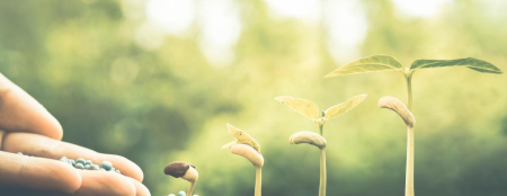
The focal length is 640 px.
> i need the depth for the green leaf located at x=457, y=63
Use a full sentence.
From where the picture was taken, the green leaf located at x=457, y=63 is about 0.271 meters away.
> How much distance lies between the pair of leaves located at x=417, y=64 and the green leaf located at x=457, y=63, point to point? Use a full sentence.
In the real scene, the pair of leaves located at x=417, y=64 and the green leaf located at x=457, y=63 are separated by 0.017 meters, point to point.
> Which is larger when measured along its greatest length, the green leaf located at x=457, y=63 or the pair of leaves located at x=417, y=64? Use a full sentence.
When the green leaf located at x=457, y=63 is compared to the pair of leaves located at x=417, y=64, the one with the greater longest dimension is the pair of leaves.
